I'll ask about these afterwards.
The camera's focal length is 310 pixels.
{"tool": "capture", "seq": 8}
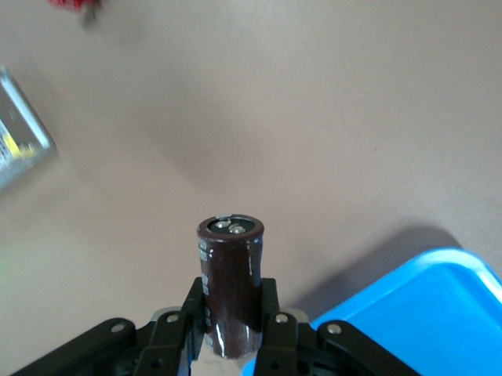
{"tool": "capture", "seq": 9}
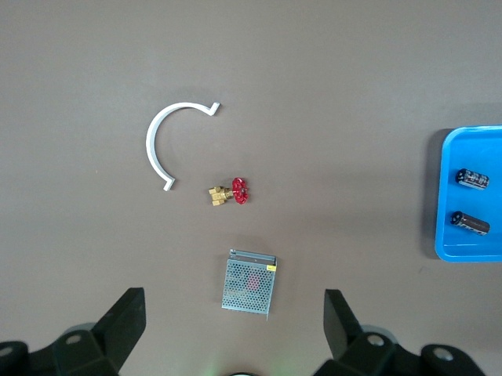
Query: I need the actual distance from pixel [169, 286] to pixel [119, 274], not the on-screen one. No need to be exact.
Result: approx. 12 centimeters
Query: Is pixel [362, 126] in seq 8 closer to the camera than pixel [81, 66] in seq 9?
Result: yes
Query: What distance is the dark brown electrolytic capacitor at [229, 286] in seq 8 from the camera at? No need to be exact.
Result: approx. 13 centimeters
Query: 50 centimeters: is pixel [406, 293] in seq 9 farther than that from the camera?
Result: yes
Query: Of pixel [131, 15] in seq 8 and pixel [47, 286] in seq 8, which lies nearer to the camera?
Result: pixel [131, 15] in seq 8
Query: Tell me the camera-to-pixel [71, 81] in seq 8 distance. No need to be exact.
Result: approx. 31 centimeters
